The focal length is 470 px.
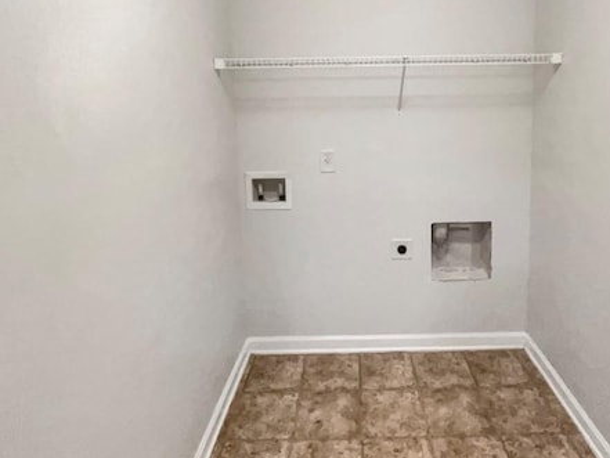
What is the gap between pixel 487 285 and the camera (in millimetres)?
2626

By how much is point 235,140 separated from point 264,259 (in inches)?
27.0

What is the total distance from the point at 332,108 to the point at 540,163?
114 cm

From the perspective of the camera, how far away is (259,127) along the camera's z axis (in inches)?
101

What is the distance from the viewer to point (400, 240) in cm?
262

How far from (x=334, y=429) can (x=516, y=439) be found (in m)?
0.78

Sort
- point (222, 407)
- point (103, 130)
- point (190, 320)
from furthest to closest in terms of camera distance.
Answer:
1. point (222, 407)
2. point (190, 320)
3. point (103, 130)

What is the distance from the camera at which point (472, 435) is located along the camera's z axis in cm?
196

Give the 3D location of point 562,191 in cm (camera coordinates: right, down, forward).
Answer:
(121, -18, 208)

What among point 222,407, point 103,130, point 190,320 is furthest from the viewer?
point 222,407

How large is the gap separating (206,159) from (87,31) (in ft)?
3.12

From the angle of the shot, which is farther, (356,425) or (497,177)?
(497,177)

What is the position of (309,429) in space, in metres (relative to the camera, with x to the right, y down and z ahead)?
(0.02, 0.89, 2.09)

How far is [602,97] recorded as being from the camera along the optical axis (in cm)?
168

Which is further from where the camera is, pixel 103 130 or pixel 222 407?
pixel 222 407

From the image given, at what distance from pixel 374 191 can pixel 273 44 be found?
95 cm

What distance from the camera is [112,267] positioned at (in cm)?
124

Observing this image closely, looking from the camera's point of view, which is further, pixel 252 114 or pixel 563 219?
pixel 252 114

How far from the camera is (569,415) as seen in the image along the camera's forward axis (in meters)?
2.02

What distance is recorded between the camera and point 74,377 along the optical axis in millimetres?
1069

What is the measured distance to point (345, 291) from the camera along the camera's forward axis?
2.71 meters

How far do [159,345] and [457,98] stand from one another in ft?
6.20

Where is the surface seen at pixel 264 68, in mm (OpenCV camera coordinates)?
(-202, -834, 2435)
